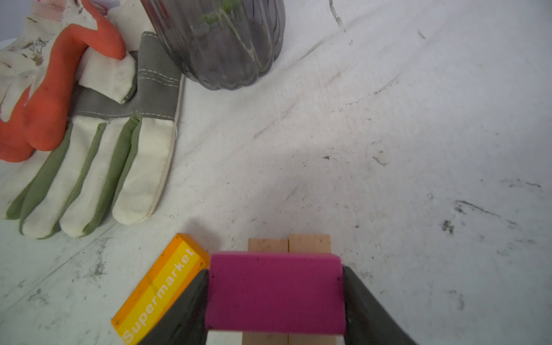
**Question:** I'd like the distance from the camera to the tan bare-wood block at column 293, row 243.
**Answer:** Approximately 11.6 cm

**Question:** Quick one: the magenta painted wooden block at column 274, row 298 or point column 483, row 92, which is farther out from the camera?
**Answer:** Point column 483, row 92

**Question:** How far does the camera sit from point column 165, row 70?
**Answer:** Approximately 17.1 cm

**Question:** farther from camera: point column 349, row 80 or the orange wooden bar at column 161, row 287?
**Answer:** Point column 349, row 80

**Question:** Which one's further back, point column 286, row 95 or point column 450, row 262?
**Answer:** Point column 286, row 95

